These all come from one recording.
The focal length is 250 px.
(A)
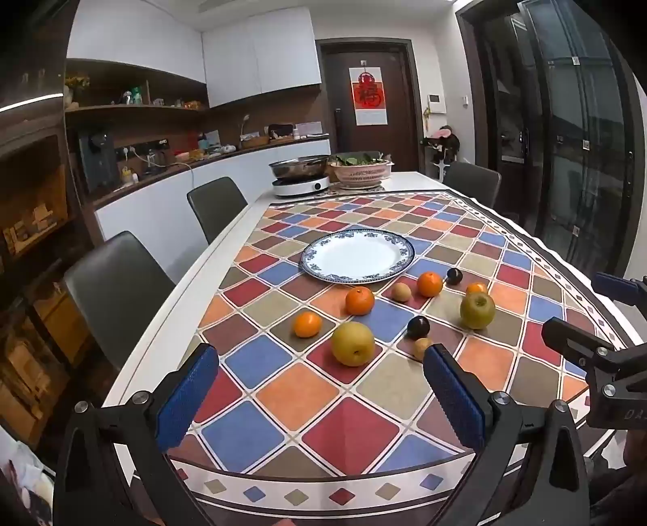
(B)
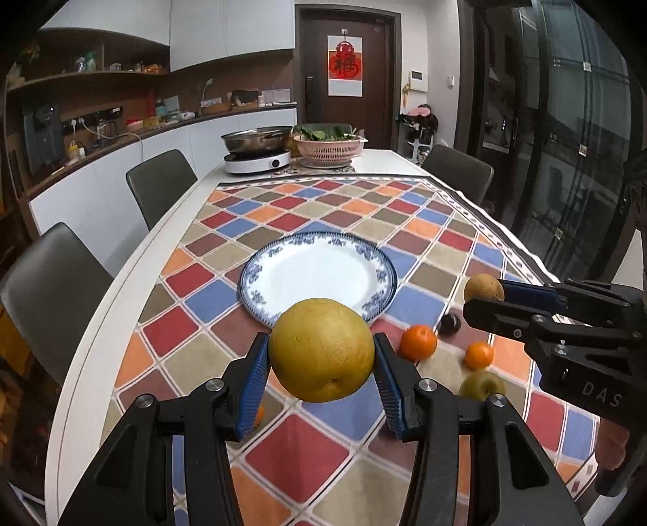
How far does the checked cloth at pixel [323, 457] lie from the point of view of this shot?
around 6.8 inches

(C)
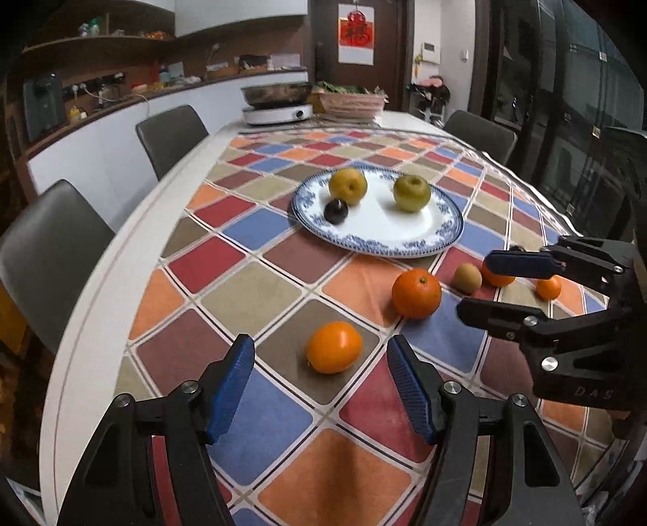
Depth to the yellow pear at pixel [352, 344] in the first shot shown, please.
around 9.8 inches

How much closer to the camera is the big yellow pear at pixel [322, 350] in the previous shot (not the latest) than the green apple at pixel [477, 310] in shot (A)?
6.4 inches

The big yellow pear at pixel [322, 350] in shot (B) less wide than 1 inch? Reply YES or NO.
NO

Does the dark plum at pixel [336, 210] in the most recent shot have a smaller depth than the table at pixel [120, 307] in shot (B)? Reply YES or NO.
YES

